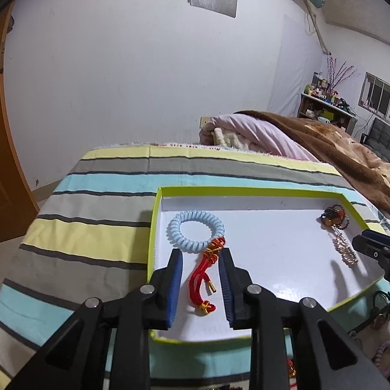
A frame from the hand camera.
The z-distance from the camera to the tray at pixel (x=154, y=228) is 15.3 centimeters.
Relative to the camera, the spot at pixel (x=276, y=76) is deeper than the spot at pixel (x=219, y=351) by 133.2 centimeters.
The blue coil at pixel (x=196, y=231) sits 18.9 centimeters from the camera.
